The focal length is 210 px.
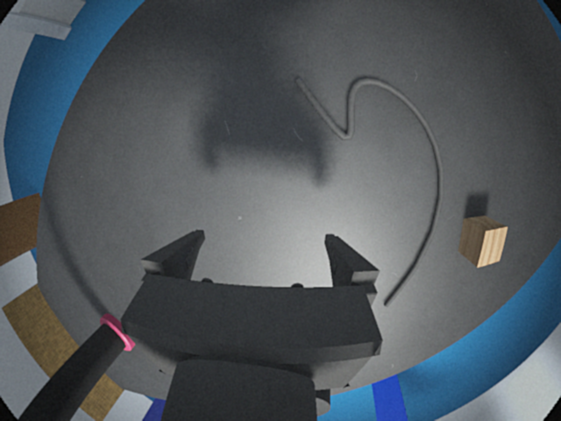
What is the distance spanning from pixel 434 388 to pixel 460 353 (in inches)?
25.32

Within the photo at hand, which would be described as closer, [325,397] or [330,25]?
[330,25]

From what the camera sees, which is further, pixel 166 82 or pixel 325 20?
pixel 166 82

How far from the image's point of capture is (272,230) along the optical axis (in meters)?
0.180

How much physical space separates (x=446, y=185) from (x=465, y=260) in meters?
0.094

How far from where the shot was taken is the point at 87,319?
332 mm

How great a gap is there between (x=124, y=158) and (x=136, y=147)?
0.025m

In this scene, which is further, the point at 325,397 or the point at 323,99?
the point at 325,397

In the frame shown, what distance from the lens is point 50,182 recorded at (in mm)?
223

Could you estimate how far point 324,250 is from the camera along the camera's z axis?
179 millimetres

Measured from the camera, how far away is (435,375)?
1.065 m

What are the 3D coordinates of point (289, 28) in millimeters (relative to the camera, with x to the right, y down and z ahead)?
(8, -154, 130)

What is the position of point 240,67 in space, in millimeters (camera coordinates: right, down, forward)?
(-34, -120, 145)

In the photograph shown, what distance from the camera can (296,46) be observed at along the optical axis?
0.441 feet

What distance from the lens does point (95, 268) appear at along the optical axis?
248 millimetres

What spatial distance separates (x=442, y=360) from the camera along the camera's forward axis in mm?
999

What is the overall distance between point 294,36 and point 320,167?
116 millimetres
